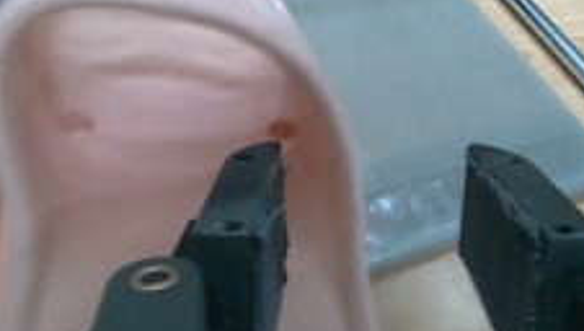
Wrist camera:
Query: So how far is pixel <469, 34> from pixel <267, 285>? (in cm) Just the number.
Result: 23.1
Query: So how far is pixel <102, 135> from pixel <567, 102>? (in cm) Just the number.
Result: 21.1
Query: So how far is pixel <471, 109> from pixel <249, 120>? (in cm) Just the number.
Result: 11.5
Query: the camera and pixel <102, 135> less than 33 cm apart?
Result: yes
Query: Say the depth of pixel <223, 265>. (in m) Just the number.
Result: 0.080
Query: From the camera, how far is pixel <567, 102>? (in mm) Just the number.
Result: 263
